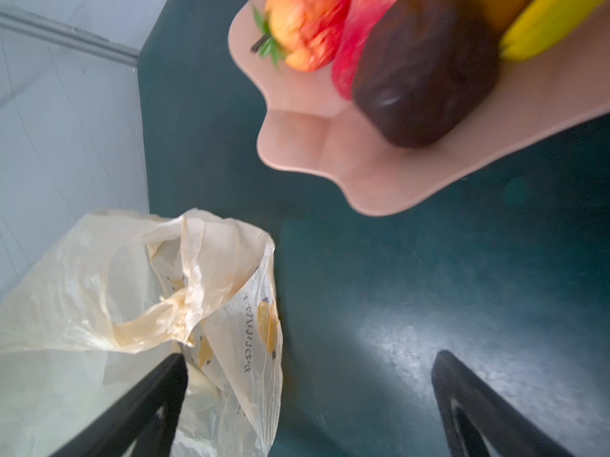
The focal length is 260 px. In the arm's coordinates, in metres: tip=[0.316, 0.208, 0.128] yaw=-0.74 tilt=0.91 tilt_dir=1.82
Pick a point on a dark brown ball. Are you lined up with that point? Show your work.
Dark brown ball: at (422, 79)
Where the gripper would land if lowered vertically: (426, 298)
Error right in the picture ≈ 0.025 m
Error up in the picture ≈ 0.104 m
Picture right, in the arm's axes = (cos(yaw), sin(yaw)) = (cos(-0.74), sin(-0.74)) = (0.738, -0.674)
Picture up, in the arm's axes = (-sin(yaw), cos(yaw)) = (0.674, 0.738)
Move = error right · picture right + error up · picture up = 0.025 · (0.738, -0.674) + 0.104 · (0.674, 0.738) = (0.089, 0.060) m
Goal = tip + move = (0.316, 0.208) + (0.089, 0.060) = (0.405, 0.268) m
Distance to move = √(0.089² + 0.060²) = 0.107 m
Lined up (within 0.02 m)? 0.107 ≥ 0.02, so no
